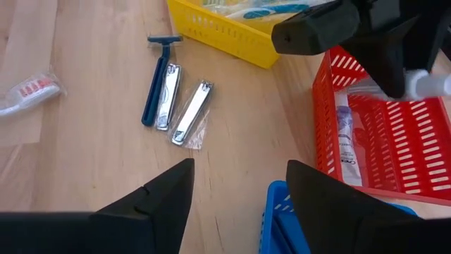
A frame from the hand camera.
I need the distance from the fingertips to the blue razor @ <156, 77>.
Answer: around 0.184m
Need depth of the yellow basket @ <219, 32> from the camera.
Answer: around 0.253m
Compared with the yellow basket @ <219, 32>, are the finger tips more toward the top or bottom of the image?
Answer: bottom
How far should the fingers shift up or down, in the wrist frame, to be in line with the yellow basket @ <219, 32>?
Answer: up by 0.066m
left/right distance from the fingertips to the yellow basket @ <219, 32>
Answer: left by 0.016m
